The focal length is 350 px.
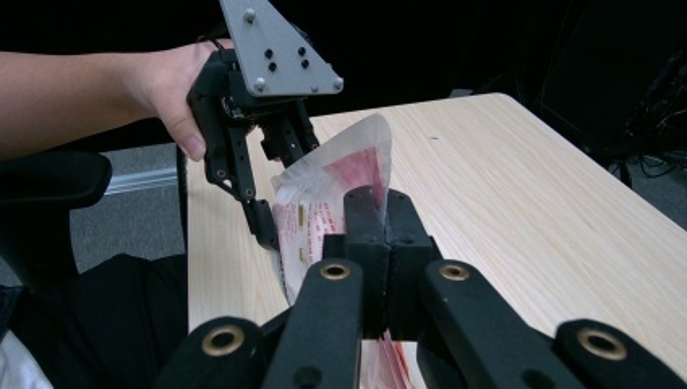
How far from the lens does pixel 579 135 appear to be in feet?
4.814

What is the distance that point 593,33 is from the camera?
126.8cm

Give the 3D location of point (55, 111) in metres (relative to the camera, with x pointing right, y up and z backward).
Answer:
(-0.244, 0.071, -0.296)

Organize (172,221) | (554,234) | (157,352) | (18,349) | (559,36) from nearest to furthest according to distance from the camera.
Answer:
(18,349), (157,352), (554,234), (172,221), (559,36)

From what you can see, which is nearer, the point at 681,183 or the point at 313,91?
the point at 313,91

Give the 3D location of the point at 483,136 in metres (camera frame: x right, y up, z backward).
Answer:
(0.231, 0.094, -0.577)

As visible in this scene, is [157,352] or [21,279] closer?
[157,352]

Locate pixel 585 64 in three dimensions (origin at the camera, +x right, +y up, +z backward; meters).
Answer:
(0.924, 0.496, -1.330)

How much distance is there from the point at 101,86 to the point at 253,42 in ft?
0.601

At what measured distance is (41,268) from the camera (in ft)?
1.433

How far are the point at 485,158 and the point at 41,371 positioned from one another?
1.890 feet

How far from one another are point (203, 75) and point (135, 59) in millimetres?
99

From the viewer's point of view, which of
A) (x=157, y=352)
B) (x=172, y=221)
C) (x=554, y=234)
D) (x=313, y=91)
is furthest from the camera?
(x=172, y=221)

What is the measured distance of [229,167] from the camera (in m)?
0.236

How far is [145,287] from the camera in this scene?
428mm

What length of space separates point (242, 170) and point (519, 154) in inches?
18.34

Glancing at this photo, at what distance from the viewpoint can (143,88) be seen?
0.848ft

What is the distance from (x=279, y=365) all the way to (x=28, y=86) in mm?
362

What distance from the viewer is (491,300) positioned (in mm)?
63

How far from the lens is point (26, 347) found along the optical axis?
33.7 centimetres

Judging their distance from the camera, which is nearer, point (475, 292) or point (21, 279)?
point (475, 292)

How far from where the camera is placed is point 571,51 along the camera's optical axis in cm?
133.8

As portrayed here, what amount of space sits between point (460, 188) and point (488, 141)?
133mm
